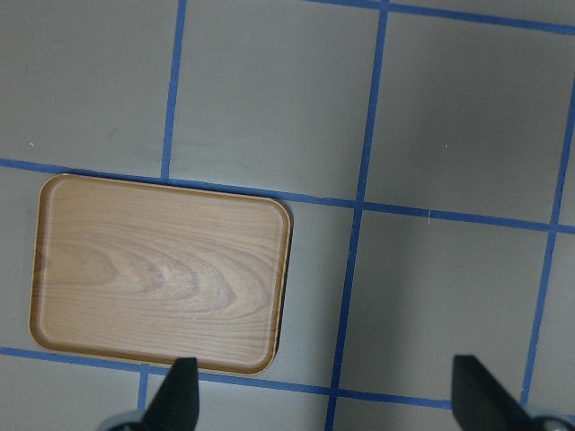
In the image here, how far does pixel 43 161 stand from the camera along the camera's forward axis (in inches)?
20.28

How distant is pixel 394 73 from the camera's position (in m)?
0.505

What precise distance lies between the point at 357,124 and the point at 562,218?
0.281 metres

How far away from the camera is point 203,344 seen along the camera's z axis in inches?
20.72

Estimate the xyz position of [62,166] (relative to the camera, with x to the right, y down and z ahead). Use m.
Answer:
(-0.284, -0.060, 0.515)

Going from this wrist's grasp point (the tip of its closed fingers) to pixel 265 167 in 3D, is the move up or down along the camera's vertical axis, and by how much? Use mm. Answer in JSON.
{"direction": "up", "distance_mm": 117}

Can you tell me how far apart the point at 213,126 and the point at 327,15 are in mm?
192

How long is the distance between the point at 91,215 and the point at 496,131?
511 mm

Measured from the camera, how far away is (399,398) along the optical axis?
53.0 cm

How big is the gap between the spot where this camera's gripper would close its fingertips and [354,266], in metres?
0.366

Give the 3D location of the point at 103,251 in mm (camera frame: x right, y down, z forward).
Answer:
(-235, 47, 520)

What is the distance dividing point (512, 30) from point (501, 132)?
123mm

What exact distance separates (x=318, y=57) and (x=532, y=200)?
1.041 ft

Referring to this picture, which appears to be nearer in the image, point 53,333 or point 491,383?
point 491,383

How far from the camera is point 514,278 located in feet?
1.703

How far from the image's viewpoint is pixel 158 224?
517mm

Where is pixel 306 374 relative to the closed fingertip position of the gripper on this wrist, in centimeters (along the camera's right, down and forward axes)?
(0.8, 14.6, 36.9)

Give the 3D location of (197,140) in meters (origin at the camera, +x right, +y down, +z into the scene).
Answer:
(-0.116, -0.091, 0.512)

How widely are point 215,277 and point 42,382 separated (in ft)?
0.864

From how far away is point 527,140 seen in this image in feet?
1.668

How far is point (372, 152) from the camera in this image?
511mm

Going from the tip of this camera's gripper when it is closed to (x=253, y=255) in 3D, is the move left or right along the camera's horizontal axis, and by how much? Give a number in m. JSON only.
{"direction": "left", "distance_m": 0.059}

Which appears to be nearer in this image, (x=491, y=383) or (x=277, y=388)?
(x=491, y=383)

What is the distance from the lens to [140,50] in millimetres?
506

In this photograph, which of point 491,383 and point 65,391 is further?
point 65,391
